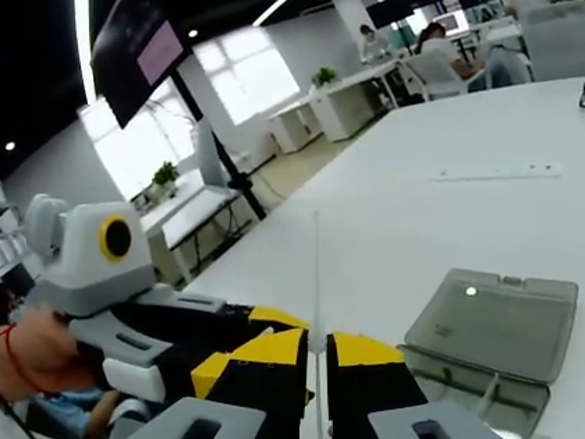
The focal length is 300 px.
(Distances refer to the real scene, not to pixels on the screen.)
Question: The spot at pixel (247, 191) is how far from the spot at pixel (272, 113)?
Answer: 462.6 centimeters

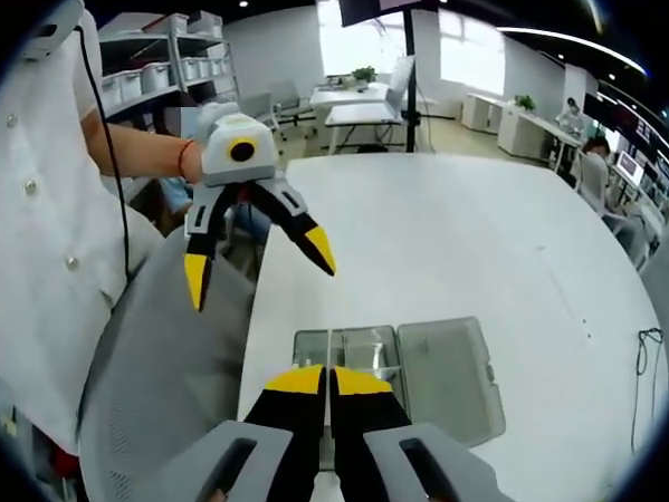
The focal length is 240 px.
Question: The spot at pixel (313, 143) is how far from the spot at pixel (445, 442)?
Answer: 329.4 centimeters

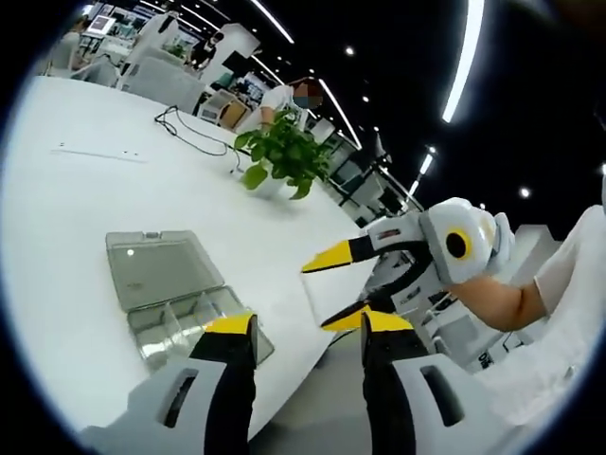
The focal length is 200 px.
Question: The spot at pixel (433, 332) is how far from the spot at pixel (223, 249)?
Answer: 236.6 centimeters

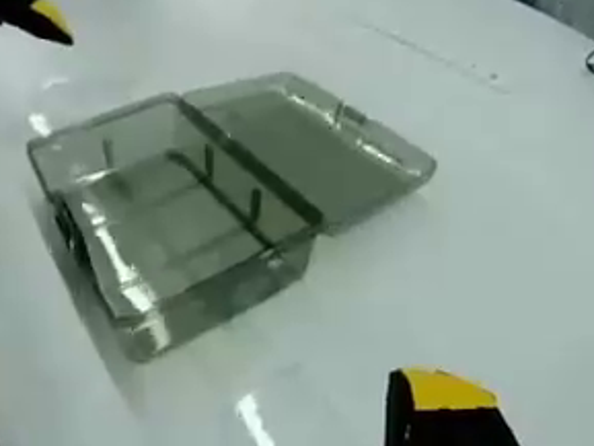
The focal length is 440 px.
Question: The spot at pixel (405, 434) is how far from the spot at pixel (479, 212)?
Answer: 25.5 centimeters

